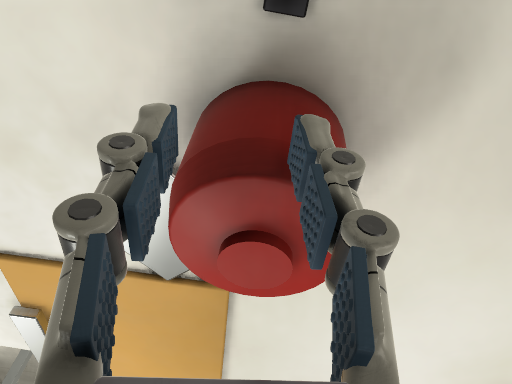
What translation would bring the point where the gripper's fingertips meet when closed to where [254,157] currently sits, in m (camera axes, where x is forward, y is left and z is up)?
(0.028, -0.007, 0.003)

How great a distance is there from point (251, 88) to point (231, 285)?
0.111 metres

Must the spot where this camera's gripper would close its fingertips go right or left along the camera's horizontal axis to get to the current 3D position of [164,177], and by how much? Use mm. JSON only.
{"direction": "left", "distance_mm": 24}

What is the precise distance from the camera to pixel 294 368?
17.87 inches

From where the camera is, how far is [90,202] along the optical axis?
95 millimetres

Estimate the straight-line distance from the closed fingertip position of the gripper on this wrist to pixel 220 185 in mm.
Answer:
29

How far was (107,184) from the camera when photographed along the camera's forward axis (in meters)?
0.105

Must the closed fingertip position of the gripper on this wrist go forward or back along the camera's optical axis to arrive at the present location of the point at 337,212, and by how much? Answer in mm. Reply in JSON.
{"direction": "back", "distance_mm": 28}

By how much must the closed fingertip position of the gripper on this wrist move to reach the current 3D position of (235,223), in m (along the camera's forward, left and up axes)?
(0.035, 0.001, -0.027)

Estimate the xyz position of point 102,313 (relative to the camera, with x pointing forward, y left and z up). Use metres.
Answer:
(0.077, 0.031, -0.025)

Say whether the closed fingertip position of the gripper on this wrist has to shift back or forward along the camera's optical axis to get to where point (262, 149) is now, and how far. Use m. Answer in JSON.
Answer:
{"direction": "forward", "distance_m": 0.031}

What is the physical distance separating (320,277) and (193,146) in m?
0.095

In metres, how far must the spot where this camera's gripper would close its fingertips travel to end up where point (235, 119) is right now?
0.057

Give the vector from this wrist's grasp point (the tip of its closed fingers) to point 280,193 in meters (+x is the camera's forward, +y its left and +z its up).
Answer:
(0.025, -0.019, -0.013)

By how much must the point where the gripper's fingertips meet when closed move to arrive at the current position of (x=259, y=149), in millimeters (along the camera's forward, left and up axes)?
(30, -10, 7)

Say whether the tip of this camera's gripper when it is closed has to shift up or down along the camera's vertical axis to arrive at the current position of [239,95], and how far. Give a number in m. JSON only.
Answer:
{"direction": "up", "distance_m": 0.041}

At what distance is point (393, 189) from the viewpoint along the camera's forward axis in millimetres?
263

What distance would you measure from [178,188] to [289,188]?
0.055 meters

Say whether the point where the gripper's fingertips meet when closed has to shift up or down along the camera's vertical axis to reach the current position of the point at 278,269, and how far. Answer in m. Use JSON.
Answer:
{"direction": "down", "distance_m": 0.049}

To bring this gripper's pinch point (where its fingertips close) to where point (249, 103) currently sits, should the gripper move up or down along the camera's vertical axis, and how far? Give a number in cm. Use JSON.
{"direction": "up", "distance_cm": 3.4}
